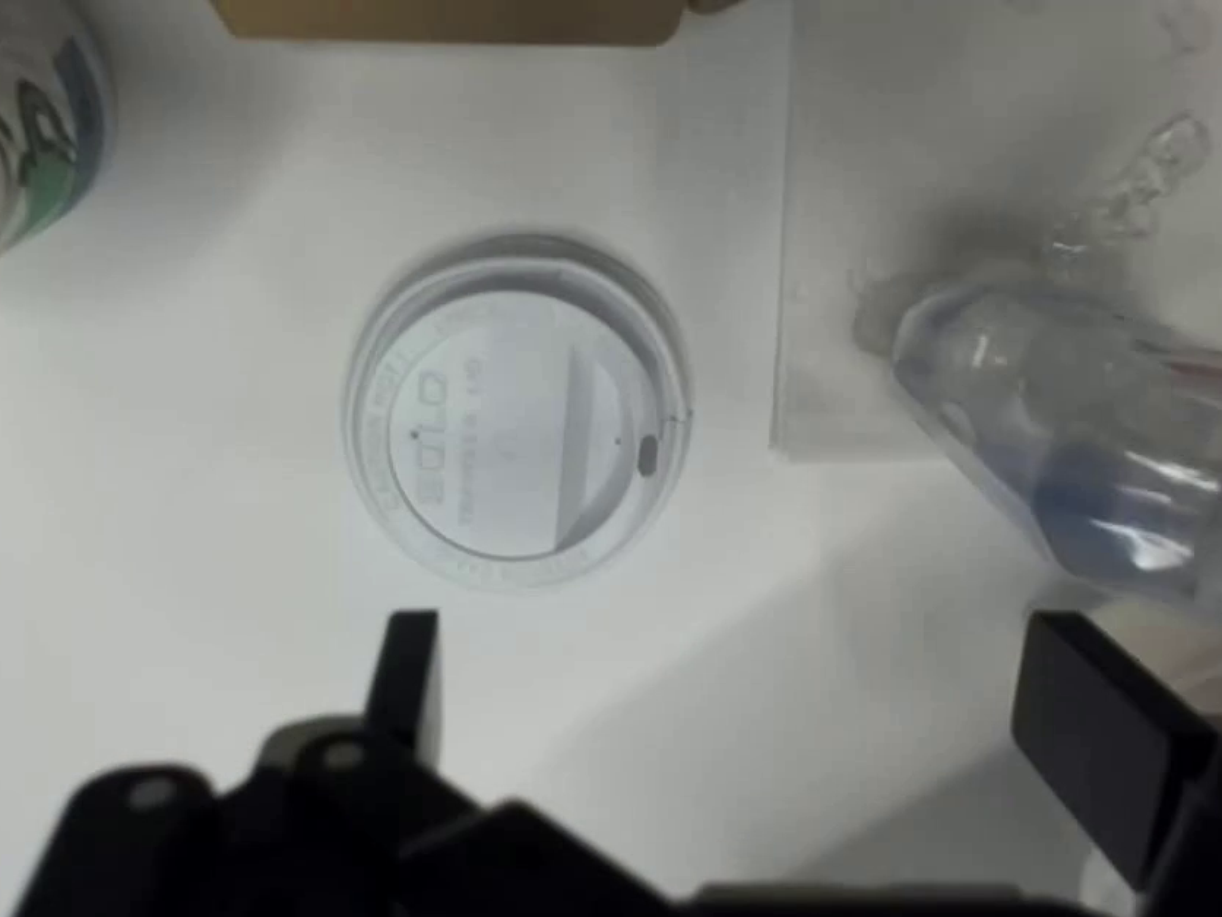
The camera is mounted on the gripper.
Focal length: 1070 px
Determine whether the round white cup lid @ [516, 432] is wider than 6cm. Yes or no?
yes
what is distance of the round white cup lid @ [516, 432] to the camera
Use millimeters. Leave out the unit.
269
